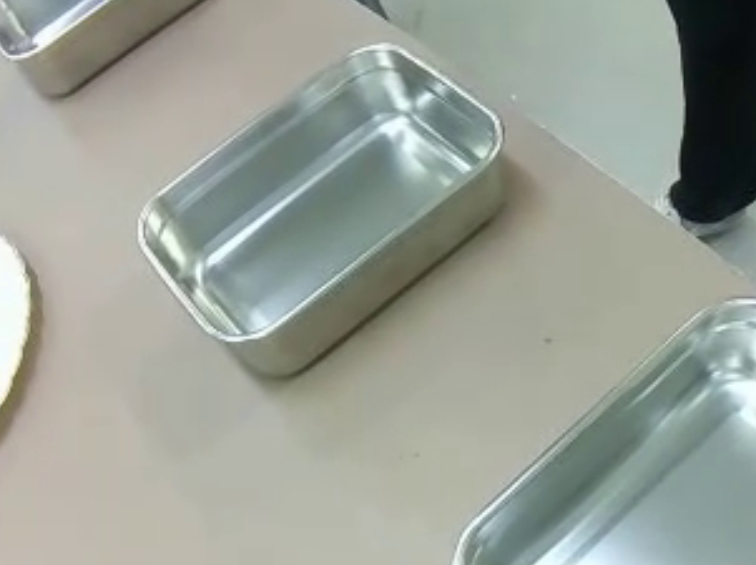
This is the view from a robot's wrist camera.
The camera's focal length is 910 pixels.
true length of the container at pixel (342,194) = 7.5 inches
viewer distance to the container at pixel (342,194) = 20.6 inches
